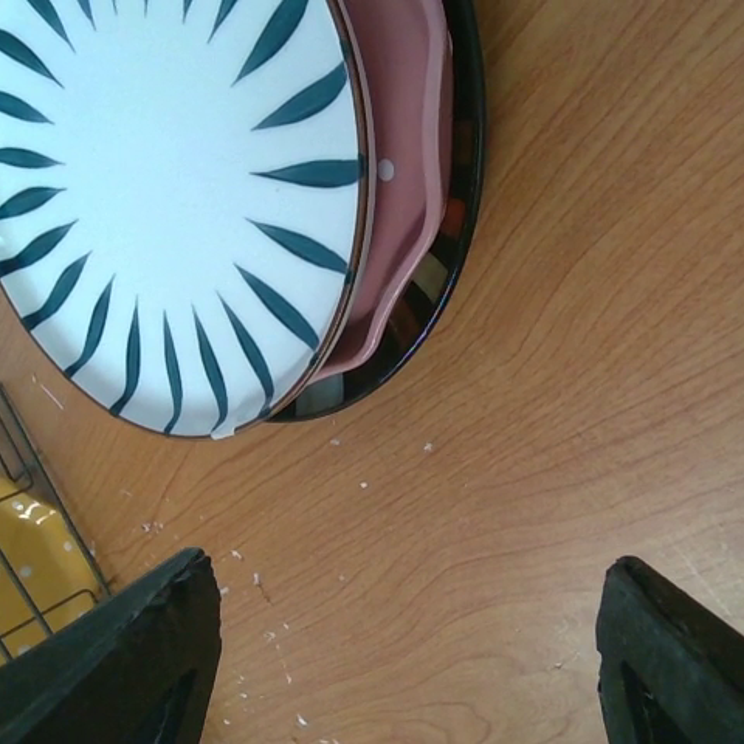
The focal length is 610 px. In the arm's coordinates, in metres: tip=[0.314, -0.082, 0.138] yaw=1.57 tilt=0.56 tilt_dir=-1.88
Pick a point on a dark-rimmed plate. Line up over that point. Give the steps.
Dark-rimmed plate: at (403, 354)
Spot straight below the gripper: (612, 360)
Gap right in the image ~ -0.062 m
Gap up in the image ~ 0.001 m
Image right, in the arm's axes = (cos(yaw), sin(yaw)) = (cos(1.57), sin(1.57)) = (0.001, 1.000)
Image up, in the arm's axes = (-sin(yaw), cos(yaw)) = (-1.000, 0.001)
Move = gap right * image right + gap up * image up = -0.062 * (0.001, 1.000) + 0.001 * (-1.000, 0.001) = (-0.001, -0.062) m
Target = tip + move = (0.314, -0.082) + (-0.001, -0.062) = (0.313, -0.144) m
Distance to move = sqrt((-0.001)**2 + (-0.062)**2) = 0.062 m
Lined up before moving (within 0.02 m)? 0.062 >= 0.02, so no
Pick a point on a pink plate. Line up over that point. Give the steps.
Pink plate: at (396, 233)
Spot straight below the gripper: (612, 360)
Gap right in the image ~ -0.055 m
Gap up in the image ~ 0.043 m
Image right, in the arm's axes = (cos(yaw), sin(yaw)) = (cos(1.57), sin(1.57)) = (0.001, 1.000)
Image up, in the arm's axes = (-sin(yaw), cos(yaw)) = (-1.000, 0.001)
Move = gap right * image right + gap up * image up = -0.055 * (0.001, 1.000) + 0.043 * (-1.000, 0.001) = (-0.043, -0.055) m
Target = tip + move = (0.314, -0.082) + (-0.043, -0.055) = (0.271, -0.137) m
Distance to move = sqrt((-0.043)**2 + (-0.055)**2) = 0.070 m
Lined up before moving (within 0.02 m)? 0.070 >= 0.02, so no
